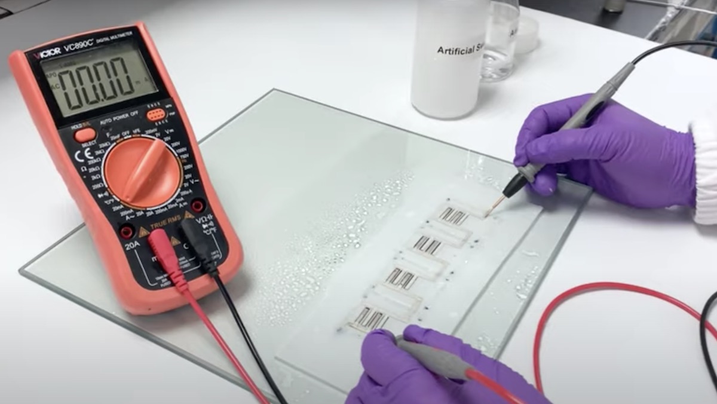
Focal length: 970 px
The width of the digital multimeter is 0.084 metres.
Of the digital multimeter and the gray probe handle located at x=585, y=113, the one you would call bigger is the digital multimeter.
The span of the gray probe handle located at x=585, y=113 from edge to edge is 0.010 metres.
